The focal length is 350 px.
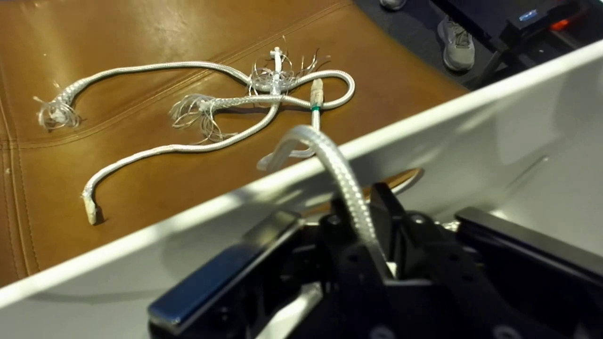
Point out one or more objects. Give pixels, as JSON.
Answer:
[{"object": "shoe", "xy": [458, 45]}, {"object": "white braided rope", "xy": [346, 183]}]

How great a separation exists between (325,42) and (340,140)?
5.14 inches

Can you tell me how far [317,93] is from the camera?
0.34 meters

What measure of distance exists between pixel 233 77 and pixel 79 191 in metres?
0.18

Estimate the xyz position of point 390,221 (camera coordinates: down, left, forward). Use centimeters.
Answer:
(1.9, -3.3, 12.7)

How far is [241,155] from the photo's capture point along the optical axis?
327mm

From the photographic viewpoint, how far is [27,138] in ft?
1.12

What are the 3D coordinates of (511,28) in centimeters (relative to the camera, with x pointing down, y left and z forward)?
(-13.0, -19.3, 31.8)

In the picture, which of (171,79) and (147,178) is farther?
(171,79)

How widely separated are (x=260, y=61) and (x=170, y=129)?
122 mm

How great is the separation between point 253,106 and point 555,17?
29.3 centimetres

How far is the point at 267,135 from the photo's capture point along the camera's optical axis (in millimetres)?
334

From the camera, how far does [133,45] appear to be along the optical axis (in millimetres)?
402

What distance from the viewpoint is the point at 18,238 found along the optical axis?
0.27 meters

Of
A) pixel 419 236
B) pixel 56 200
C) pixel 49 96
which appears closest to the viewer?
pixel 419 236

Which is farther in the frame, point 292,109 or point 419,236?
point 292,109

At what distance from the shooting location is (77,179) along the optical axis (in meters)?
0.32

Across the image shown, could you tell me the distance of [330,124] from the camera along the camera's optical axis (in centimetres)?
33.4
